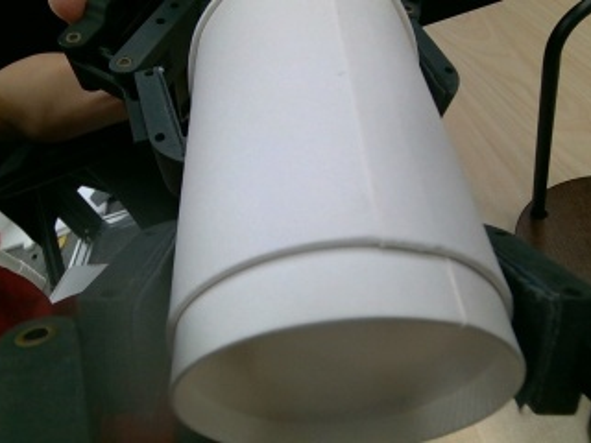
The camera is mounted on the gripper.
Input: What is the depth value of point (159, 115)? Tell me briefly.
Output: Depth: 11.4 centimetres.
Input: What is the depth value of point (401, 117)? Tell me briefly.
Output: Depth: 7.3 centimetres.
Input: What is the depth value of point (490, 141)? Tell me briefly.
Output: Depth: 30.7 centimetres.
